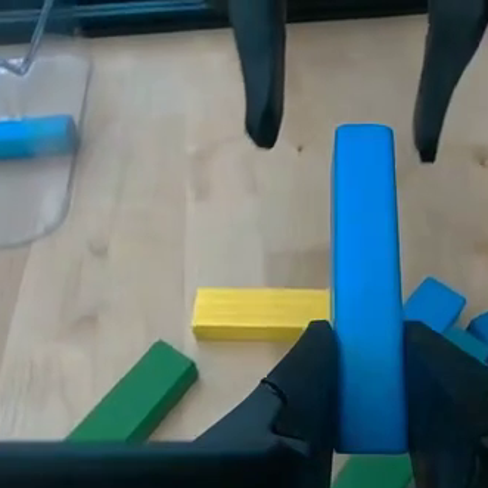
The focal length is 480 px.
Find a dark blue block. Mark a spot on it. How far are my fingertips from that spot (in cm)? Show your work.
Where the fingertips would meet: at (361, 353), depth ≈ 11.0 cm
Dark blue block: at (434, 302), depth ≈ 25.1 cm
Ahead = object depth − fingertip depth = 25.1 − 11.0 = 14.1 cm
Right of the fingertips ≈ 5.1 cm
Down from the fingertips ≈ -0.2 cm
Distance = √(ahead² + right² + down²) = √(14.1² + 5.1² + (-0.2)²) = 15.0 cm
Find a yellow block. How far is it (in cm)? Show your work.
Pixel: (241, 314)
Edges: (260, 339), (261, 288)
Size in pixels = √((261 − 260)² + (339 − 288)²) = 51 px
Real size ≈ 2.7 cm
Depth = focal length × real size ÷ size in pixels = 480 × 2.7 ÷ 51 = 25.4 cm
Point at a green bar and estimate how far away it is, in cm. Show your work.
Pixel: (126, 417)
Edges: (113, 386), (156, 425)
Size in pixels = √((156 − 113)² + (425 − 386)²) = 58 px
Real size ≈ 2.7 cm
Depth = focal length × real size ÷ size in pixels = 480 × 2.7 ÷ 58 = 22.3 cm
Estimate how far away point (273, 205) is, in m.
0.31
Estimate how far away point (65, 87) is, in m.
0.40
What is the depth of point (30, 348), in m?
0.25
